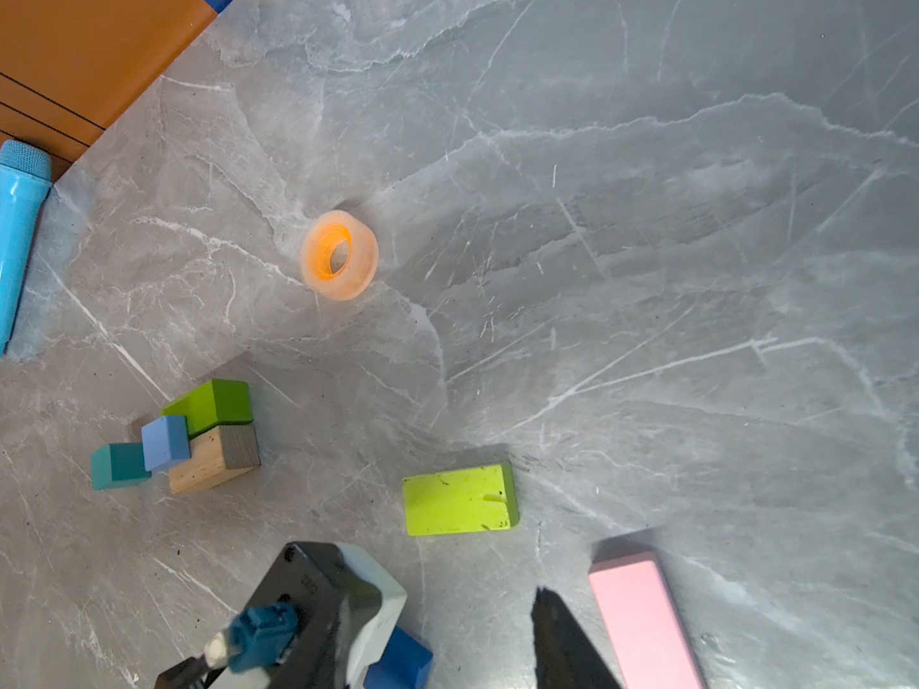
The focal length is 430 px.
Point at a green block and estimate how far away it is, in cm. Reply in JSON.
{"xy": [211, 401], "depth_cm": 29.7}
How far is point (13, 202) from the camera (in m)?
0.48
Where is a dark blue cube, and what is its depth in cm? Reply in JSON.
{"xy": [398, 666], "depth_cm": 23.3}
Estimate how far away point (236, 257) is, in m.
0.35
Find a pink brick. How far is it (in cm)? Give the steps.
Position in the image: (650, 647)
Endpoints: (613, 648), (682, 623)
Span in pixels = √((682 − 613)² + (648 − 623)²) = 73 px
Physical span ≈ 3.0 cm
Depth = focal length × physical span / span in pixels = 430 × 3.0 / 73 = 17.7 cm
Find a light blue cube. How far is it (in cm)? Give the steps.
Position in the image: (165, 442)
Endpoints: (142, 445), (188, 440)
Span in pixels = √((188 − 142)² + (445 − 440)²) = 46 px
Physical span ≈ 3.3 cm
Depth = focal length × physical span / span in pixels = 430 × 3.3 / 46 = 30.8 cm
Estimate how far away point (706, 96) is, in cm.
20.5
